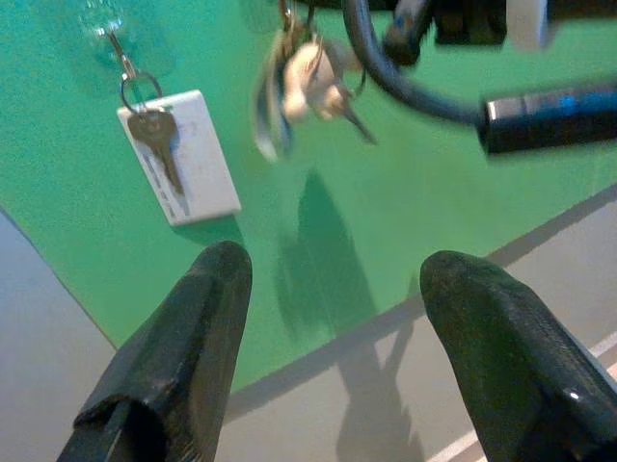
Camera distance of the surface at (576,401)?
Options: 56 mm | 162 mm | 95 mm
56 mm
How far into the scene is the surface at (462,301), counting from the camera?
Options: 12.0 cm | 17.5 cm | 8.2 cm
8.2 cm
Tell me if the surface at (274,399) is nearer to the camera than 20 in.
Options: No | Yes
Yes
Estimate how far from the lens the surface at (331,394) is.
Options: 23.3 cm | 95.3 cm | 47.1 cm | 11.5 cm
47.1 cm
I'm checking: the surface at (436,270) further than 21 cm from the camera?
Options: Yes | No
No
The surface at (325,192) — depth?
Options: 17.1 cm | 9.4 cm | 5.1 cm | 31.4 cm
31.4 cm
